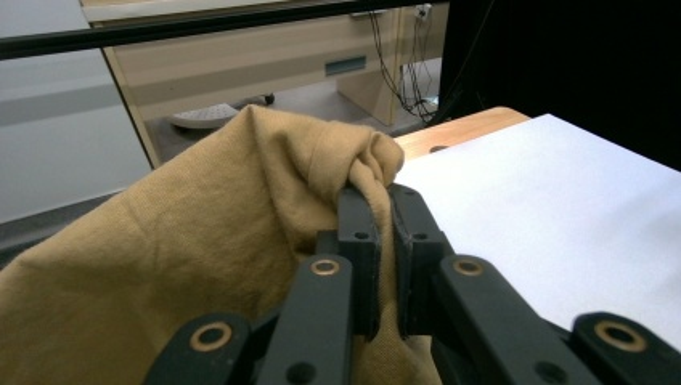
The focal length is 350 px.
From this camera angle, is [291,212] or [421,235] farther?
[291,212]

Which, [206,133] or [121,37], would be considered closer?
[121,37]

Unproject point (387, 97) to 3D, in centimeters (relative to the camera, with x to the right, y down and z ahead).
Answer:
(24.7, -50.5, 183.7)

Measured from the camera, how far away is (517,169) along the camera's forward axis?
541 millimetres

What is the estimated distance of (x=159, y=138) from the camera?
179.8 centimetres

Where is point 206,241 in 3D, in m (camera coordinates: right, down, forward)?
(-0.044, 0.016, 0.114)

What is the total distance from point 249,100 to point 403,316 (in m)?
2.18

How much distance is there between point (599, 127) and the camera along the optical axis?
125.4 cm

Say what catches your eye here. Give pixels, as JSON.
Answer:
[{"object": "cloth", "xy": [199, 265]}]

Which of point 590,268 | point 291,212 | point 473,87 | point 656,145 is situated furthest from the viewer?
point 473,87

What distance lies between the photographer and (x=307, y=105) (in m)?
2.12

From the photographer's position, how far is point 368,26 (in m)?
1.53

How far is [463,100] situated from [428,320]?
1680mm

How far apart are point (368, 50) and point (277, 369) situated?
1711 mm

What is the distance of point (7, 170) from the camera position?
1.15m

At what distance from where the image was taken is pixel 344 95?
2.22m

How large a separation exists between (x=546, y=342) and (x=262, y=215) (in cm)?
9.1

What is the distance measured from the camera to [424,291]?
82 millimetres
